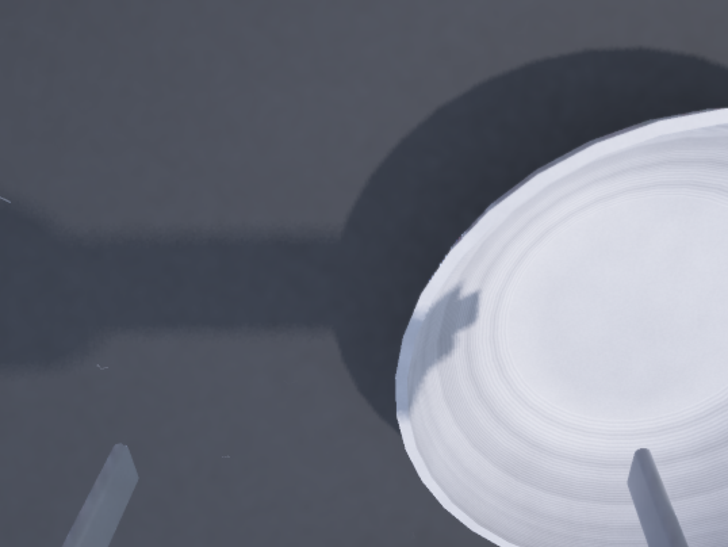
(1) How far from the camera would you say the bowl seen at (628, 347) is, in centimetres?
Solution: 19.5 cm
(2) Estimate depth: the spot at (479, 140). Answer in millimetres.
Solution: 170 mm
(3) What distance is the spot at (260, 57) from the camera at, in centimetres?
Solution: 16.3 cm
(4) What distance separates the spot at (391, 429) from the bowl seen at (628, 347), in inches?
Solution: 3.3 in
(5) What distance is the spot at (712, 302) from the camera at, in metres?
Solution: 0.186 m
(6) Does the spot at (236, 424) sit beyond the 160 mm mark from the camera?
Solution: yes
